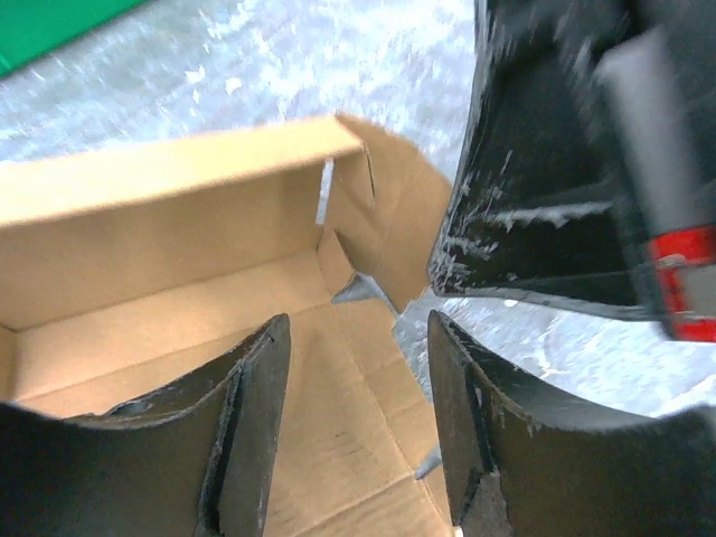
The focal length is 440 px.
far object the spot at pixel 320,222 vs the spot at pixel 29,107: The spot at pixel 29,107
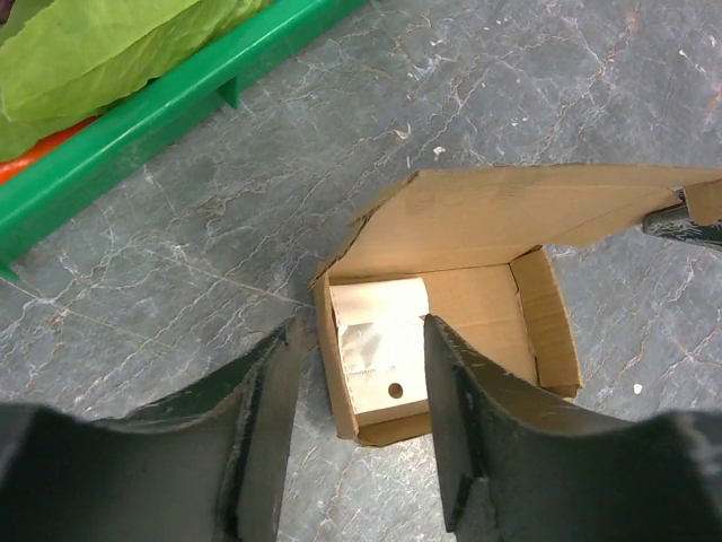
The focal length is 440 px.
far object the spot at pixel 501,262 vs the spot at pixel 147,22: The spot at pixel 501,262
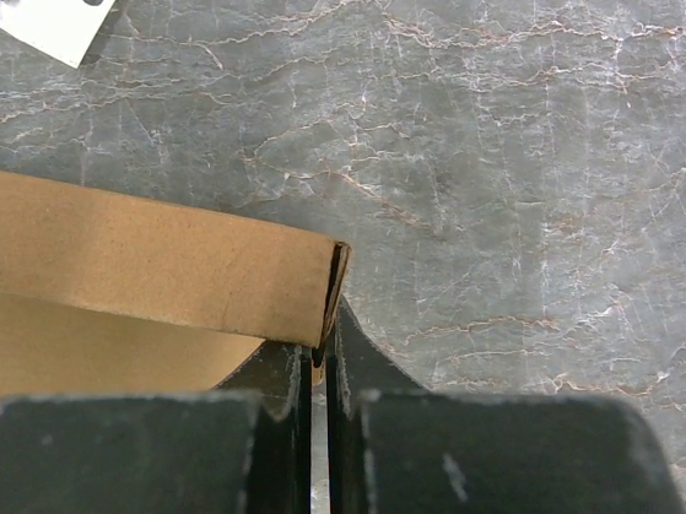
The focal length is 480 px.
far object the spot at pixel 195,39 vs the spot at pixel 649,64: The spot at pixel 649,64
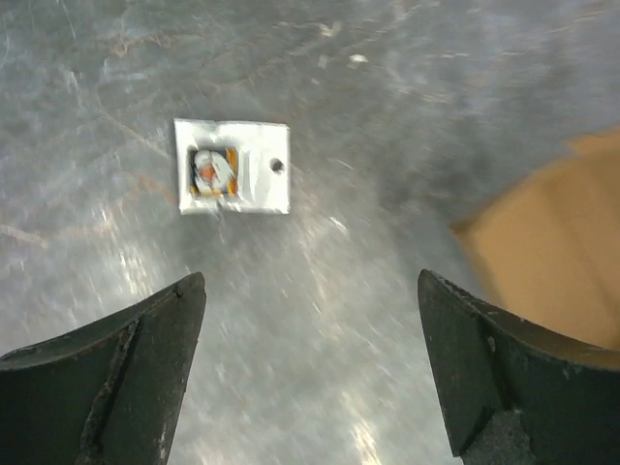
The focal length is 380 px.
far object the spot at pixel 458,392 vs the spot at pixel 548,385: The spot at pixel 458,392
